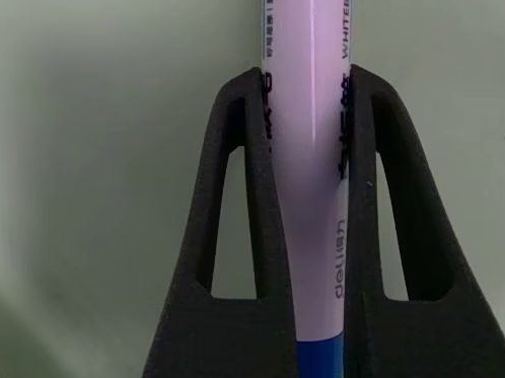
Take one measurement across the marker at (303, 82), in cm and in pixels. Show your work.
True size ≈ 1.3 cm
Opposite edges: (266, 82), (348, 82)
Size in pixels = 348 - 266 = 82 px
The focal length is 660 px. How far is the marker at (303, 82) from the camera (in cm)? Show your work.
Distance = focal length · true size / size in pixels = 660 · 1.3 / 82 = 10.5 cm
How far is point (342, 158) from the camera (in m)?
0.108
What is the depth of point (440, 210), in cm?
8.8
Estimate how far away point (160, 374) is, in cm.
6.7
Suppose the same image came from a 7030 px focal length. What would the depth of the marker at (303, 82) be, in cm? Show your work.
Distance = focal length · true size / size in pixels = 7030 · 1.3 / 82 = 111.5 cm
